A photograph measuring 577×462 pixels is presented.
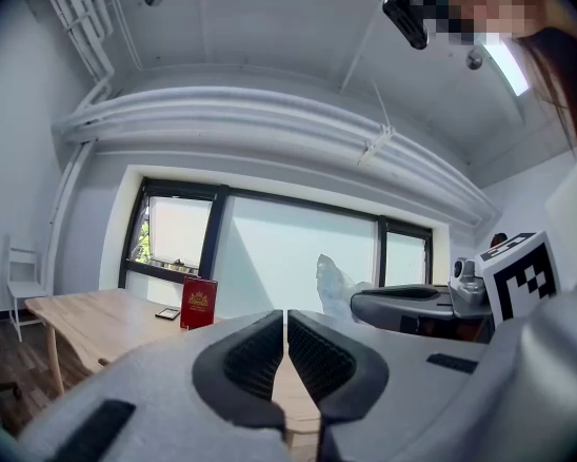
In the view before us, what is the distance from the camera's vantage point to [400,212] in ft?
4.632

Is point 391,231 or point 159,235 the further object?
point 391,231

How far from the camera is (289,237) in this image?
1.470 metres

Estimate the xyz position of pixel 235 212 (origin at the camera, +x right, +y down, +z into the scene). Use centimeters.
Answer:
(-49.6, -17.4, 143.1)

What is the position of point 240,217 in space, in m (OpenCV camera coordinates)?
(-0.444, -0.123, 1.431)

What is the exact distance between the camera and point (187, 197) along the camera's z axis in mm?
1324

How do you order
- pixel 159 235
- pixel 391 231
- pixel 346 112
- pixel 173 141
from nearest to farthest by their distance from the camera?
pixel 346 112, pixel 173 141, pixel 159 235, pixel 391 231

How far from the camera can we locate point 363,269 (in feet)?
5.046

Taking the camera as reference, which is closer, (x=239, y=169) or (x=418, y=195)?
(x=239, y=169)

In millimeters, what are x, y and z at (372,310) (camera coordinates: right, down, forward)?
(81, 76, 133)

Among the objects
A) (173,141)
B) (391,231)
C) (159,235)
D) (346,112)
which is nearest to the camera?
(346,112)

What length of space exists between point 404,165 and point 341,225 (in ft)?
2.624

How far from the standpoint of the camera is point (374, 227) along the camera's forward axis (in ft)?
5.396

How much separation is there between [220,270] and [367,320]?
4.535 feet

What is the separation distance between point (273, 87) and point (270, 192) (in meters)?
1.154

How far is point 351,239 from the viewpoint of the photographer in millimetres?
1570

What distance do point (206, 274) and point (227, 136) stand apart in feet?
3.685

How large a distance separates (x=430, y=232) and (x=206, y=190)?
2.681 m

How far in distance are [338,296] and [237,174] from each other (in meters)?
1.200

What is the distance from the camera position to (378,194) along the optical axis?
1.344 metres

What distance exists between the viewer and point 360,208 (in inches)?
59.20

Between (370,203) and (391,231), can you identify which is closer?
(370,203)

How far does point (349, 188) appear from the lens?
51.03 inches
